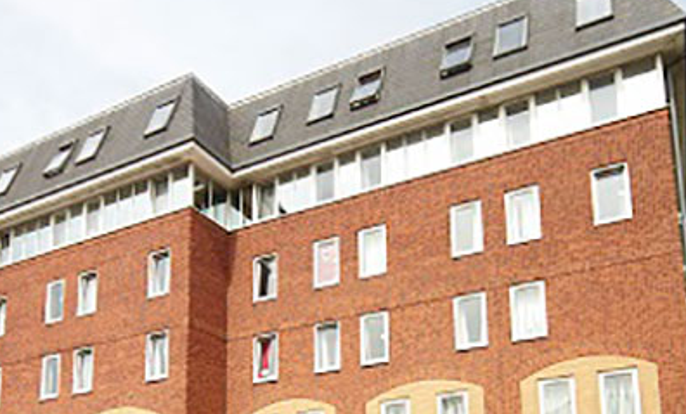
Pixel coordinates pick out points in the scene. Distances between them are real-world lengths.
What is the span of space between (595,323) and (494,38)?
8.83 m

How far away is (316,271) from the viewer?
28029 millimetres

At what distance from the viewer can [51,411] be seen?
30.4 m

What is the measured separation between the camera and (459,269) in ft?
83.0

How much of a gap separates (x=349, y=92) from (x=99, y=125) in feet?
32.5

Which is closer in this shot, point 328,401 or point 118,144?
point 328,401

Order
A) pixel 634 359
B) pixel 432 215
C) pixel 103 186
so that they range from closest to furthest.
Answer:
pixel 634 359
pixel 432 215
pixel 103 186

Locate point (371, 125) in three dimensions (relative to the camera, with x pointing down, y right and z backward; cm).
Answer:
(-227, 78, -2753)

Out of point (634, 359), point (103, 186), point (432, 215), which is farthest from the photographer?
point (103, 186)

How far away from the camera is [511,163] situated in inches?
995

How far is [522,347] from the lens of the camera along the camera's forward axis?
23676mm

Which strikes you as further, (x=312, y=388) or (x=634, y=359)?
(x=312, y=388)

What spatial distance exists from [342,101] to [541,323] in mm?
9847

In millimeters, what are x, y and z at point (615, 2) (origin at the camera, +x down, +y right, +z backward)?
(-5129, 6855, -25286)

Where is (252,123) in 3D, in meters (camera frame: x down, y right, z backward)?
(-2.71, -2.99, -31.99)

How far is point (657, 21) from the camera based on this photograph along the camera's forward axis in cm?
2360

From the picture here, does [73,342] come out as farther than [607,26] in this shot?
Yes

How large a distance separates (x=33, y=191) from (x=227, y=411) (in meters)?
11.2

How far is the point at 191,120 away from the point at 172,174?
175 centimetres

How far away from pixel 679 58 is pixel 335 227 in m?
10.1

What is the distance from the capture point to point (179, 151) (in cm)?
2903

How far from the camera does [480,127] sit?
2629cm

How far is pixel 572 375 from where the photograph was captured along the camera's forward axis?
74.7 feet
